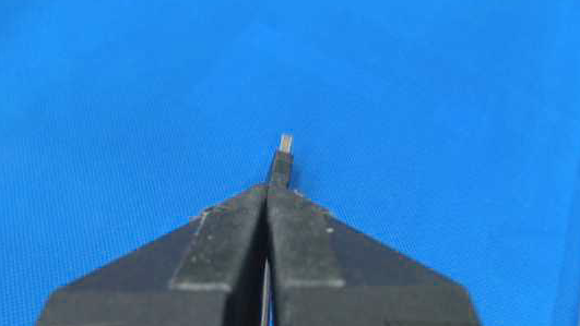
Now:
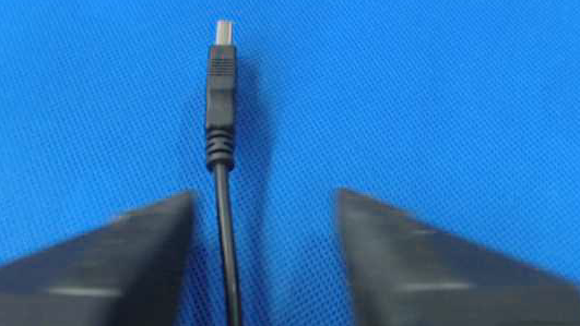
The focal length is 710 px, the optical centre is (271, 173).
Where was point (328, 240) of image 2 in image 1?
hidden
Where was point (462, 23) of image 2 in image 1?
[444, 177]
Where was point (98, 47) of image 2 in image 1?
[194, 129]
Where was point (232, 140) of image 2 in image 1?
moved
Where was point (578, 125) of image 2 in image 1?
[506, 267]
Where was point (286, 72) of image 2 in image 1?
[319, 180]
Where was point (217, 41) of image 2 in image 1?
[280, 148]
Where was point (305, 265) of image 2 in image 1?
hidden
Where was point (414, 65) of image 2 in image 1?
[406, 198]
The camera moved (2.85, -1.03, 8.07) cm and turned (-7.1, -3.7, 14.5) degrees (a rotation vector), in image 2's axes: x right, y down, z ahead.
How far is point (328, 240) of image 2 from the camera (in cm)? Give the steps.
Same point in image 1: hidden, so can't triangulate
Estimated depth ≈ 17.4 cm
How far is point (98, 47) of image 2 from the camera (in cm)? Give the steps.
Same point in image 1: (194, 129)
Lens distortion: small
Without the rotation = (194, 129) rotated by (7.1, 3.7, -14.5) degrees = (219, 56)
Parallax in x = 219 - 98 = 121 px
Pixels from centre = 219 - 271 = -52 px
Depth = (focal length * move right - pixels from centre * move ahead) / parallax = (710 * 2.85 - (-52) * 8.07) / 121 = (2023.5 - (-419.64)) / 121 = 2443.14 / 121 = 20.2 cm
